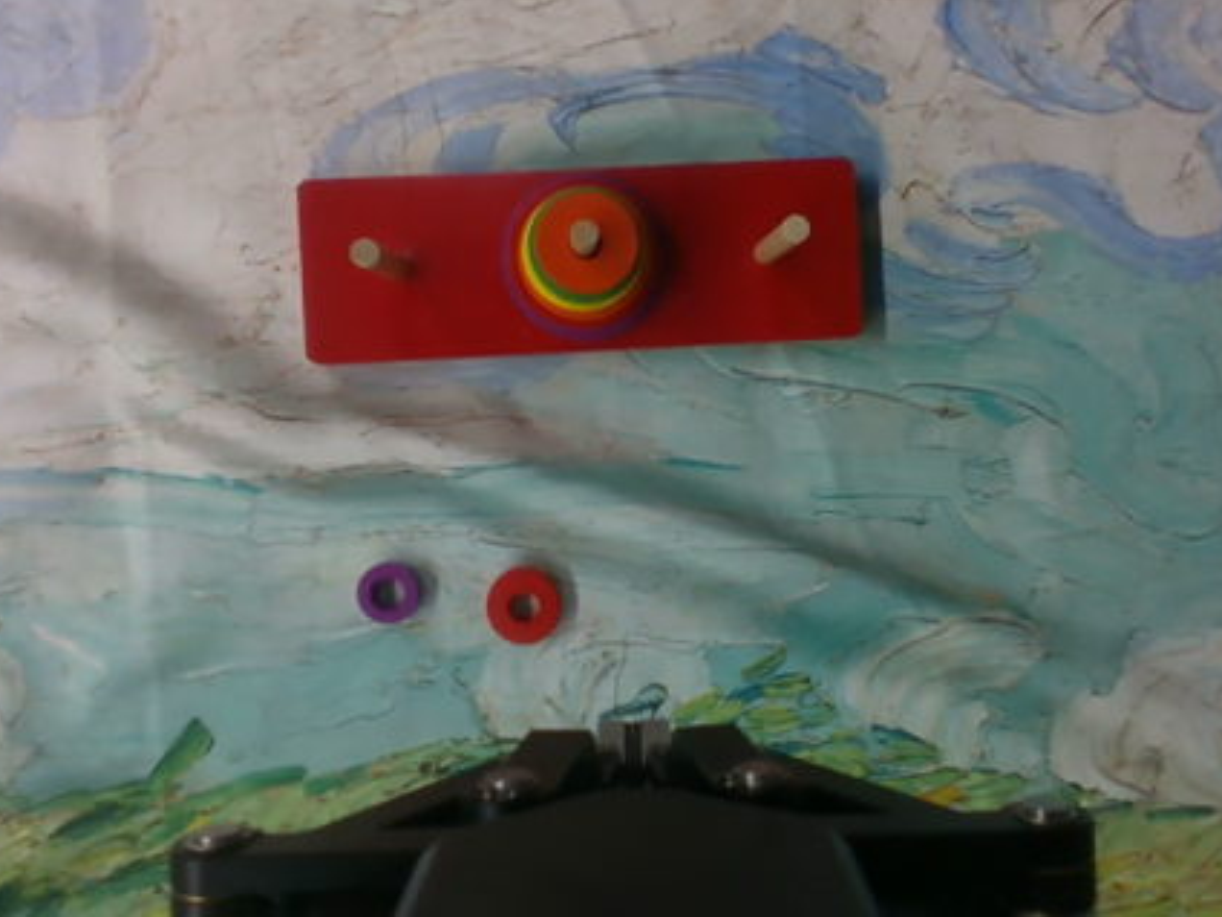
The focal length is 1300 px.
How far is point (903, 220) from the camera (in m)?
0.434
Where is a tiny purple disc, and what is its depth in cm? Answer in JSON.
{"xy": [390, 581], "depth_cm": 42.0}
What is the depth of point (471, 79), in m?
0.428
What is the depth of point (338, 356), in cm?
41.3
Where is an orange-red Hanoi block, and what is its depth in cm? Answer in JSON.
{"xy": [563, 263], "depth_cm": 37.3}
